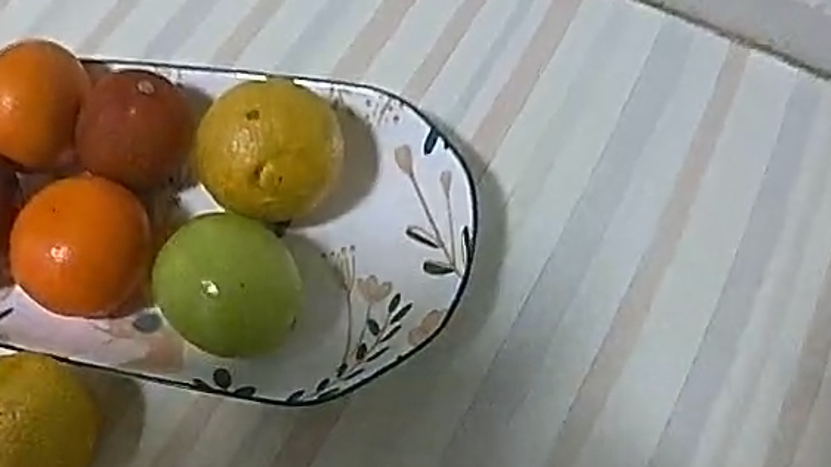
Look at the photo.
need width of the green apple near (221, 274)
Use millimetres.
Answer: 60mm
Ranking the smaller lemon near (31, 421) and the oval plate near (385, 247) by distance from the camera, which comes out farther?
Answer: The oval plate
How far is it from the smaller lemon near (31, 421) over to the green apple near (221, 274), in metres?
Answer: 0.094m
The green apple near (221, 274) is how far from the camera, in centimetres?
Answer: 35.3cm
